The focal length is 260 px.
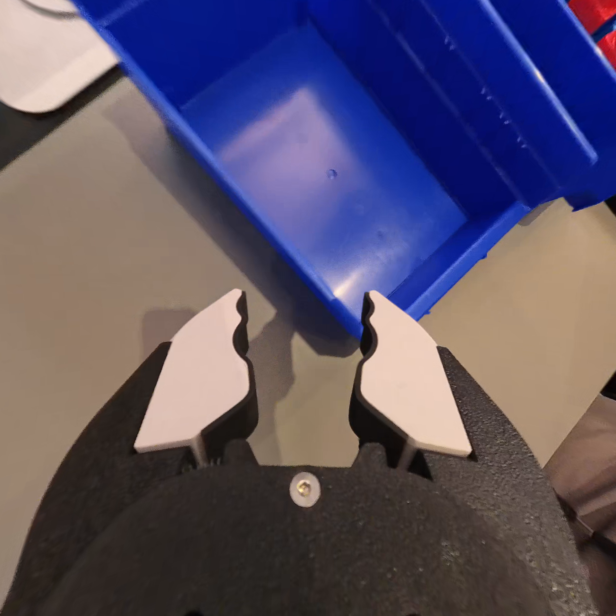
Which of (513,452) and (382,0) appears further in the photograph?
(382,0)

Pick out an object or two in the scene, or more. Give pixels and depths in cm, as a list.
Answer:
- beige table (83,266): 22.2 cm
- empty blue bin (316,200): 25.7 cm

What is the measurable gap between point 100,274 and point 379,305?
0.24 m

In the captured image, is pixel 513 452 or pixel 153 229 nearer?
pixel 513 452

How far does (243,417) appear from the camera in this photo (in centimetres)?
7.0

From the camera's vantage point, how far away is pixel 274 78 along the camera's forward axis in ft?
0.82

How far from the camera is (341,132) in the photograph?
261 mm

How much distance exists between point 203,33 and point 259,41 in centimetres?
6.2

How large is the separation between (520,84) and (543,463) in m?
0.37

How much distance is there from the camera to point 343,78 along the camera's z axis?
0.26 metres

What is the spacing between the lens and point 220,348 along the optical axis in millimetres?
88

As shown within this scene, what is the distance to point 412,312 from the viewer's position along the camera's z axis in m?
0.21

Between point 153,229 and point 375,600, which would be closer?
point 375,600

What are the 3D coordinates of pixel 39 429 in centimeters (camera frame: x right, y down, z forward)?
(-22.2, 10.1, 21.4)

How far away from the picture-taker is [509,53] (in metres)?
0.18

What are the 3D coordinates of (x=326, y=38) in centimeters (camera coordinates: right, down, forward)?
(1.9, -27.0, 26.0)

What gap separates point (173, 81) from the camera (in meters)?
0.21

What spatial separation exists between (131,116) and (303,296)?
223 millimetres
